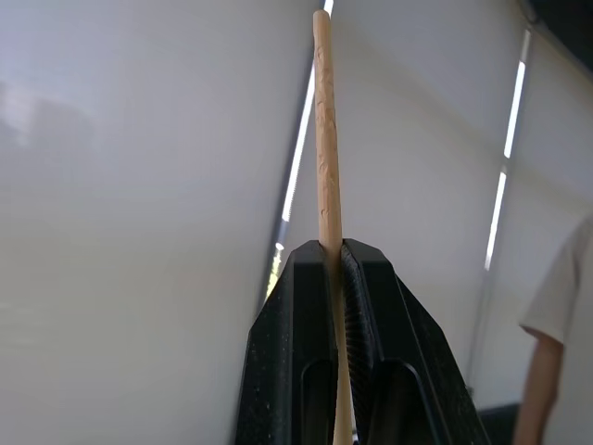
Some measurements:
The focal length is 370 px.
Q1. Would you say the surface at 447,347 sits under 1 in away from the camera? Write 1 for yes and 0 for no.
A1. 0

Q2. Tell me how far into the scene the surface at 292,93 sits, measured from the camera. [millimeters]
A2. 828 mm.

